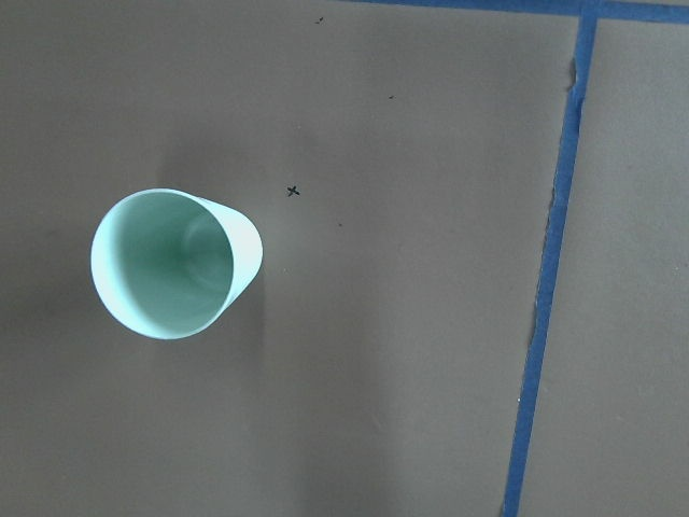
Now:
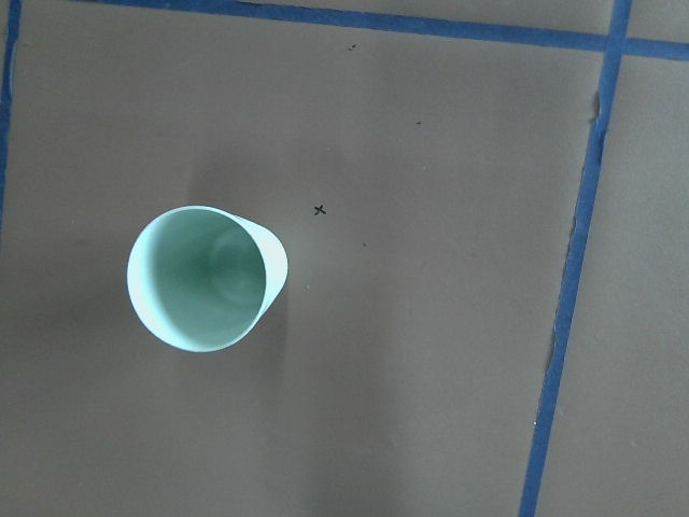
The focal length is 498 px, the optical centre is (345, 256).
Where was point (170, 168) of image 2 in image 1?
[138, 152]
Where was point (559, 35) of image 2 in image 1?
[532, 0]
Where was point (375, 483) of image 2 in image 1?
[359, 466]
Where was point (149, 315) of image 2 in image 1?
[115, 302]
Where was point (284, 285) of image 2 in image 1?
[260, 269]
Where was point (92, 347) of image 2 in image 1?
[66, 339]
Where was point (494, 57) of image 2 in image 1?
[467, 26]
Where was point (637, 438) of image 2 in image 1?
[623, 412]
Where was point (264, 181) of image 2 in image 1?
[235, 162]
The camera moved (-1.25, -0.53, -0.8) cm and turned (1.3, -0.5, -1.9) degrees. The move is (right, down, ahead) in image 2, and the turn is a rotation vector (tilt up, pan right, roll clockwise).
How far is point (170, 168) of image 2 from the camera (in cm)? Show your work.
Match in image 1: (138, 152)
Lens distortion: small
Corrected for the turn = (138, 152) rotated by (-1.3, 0.5, 1.9) degrees = (147, 157)
Disparity in x = 147 − 170 = -23 px
Pixels from centre = 147 − 345 = -198 px
Depth = (focal length × move right − pixels from centre × move ahead) / disparity = (498 × (-1.25) − (-198) × (-0.8)) / (-23) = (-622.5 − 158.4) / (-23) = -780.9 / (-23) = 34.0 cm
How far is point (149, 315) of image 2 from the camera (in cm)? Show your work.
Match in image 1: (115, 302)
Lens distortion: small
Corrected for the turn = (115, 302) rotated by (-1.3, 0.5, 1.9) degrees = (118, 306)
Disparity in x = 118 − 149 = -31 px
Pixels from centre = 118 − 345 = -227 px
Depth = (focal length × move right − pixels from centre × move ahead) / disparity = (498 × (-1.25) − (-227) × (-0.8)) / (-31) = (-622.5 − 181.6) / (-31) = -804.1 / (-31) = 25.9 cm
